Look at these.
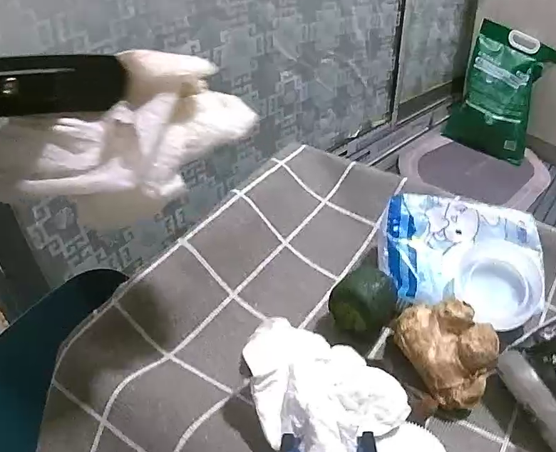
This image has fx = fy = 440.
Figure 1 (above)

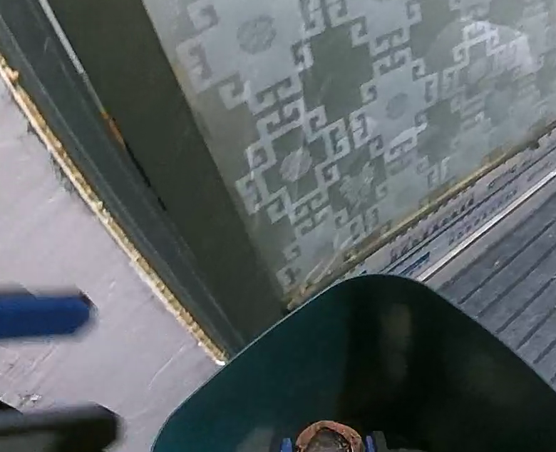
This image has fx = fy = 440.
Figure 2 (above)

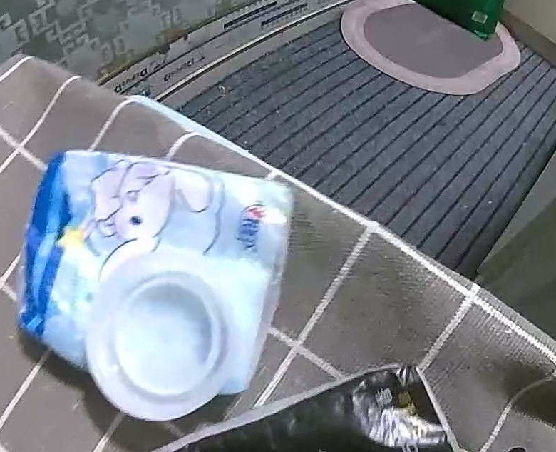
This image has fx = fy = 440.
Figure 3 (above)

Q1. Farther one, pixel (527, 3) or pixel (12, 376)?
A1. pixel (527, 3)

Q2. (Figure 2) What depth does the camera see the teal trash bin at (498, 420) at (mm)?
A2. 261 millimetres

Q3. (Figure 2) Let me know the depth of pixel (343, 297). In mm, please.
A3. 286 millimetres

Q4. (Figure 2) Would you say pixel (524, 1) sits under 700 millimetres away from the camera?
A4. yes

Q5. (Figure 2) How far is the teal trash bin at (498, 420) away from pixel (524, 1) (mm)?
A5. 423 millimetres

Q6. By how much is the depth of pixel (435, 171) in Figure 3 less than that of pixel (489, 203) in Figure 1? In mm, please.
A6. 279 millimetres

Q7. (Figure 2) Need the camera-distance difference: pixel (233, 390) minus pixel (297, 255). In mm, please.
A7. -148 millimetres

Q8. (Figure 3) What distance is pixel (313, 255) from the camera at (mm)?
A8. 121 millimetres

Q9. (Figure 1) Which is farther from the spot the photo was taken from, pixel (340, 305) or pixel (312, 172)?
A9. pixel (312, 172)

